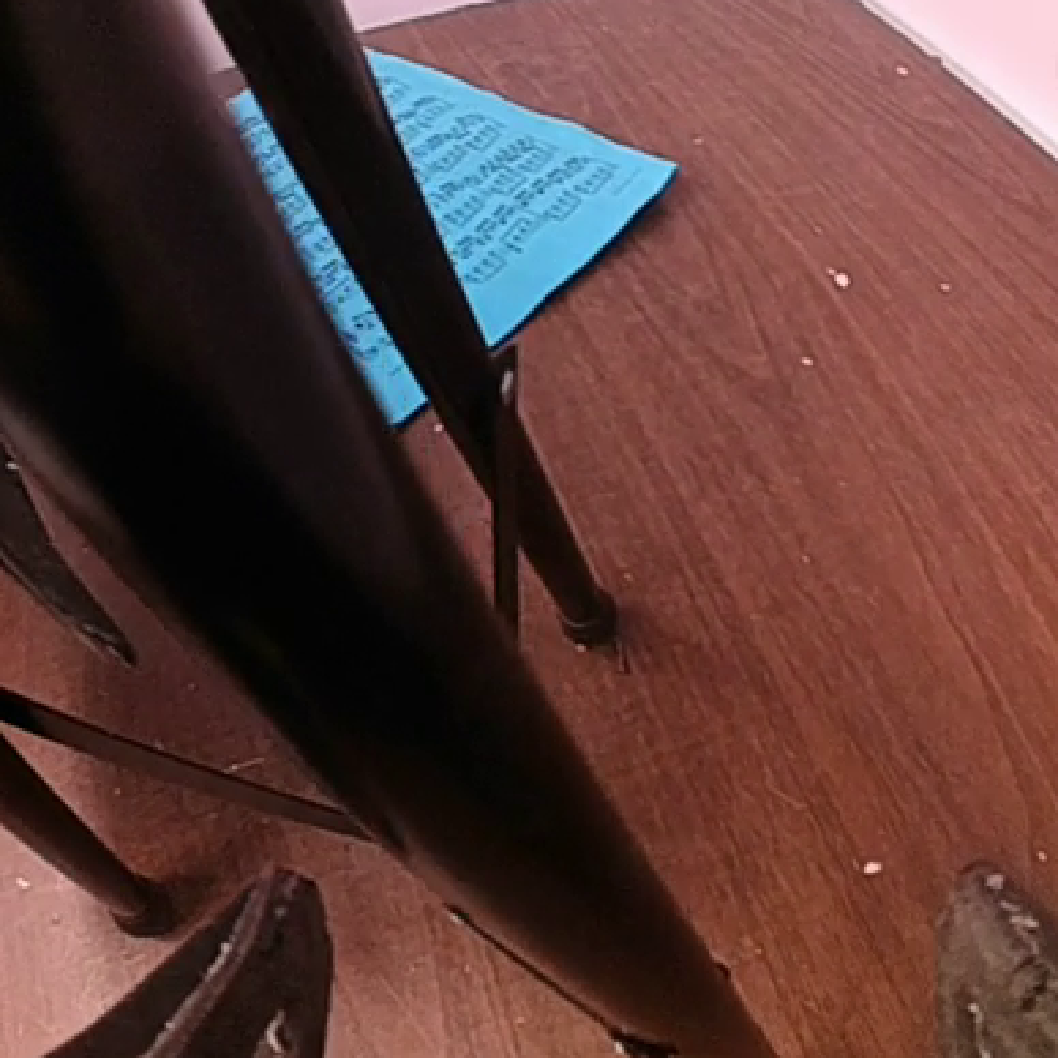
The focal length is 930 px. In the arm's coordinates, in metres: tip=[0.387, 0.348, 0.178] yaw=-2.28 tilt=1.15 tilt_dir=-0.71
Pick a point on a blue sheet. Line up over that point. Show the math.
Blue sheet: at (530, 194)
Where the gripper would land: (631, 1038)
Gap right in the picture ~ -0.044 m
Gap up in the picture ~ 0.361 m
Picture right, in the arm's axes = (cos(yaw), sin(yaw)) = (cos(-2.28), sin(-2.28)) = (-0.651, -0.759)
Picture up, in the arm's axes = (-sin(yaw), cos(yaw)) = (0.759, -0.651)
Move = gap right * picture right + gap up * picture up = -0.044 * (-0.651, -0.759) + 0.361 * (0.759, -0.651) = (0.303, -0.202) m
Target = tip + move = (0.387, 0.348) + (0.303, -0.202) = (0.690, 0.146) m
Length of the move = sqrt(0.303**2 + (-0.202)**2) = 0.364 m
Lined up to begin with (within 0.02 m)? 0.364 >= 0.02, so no
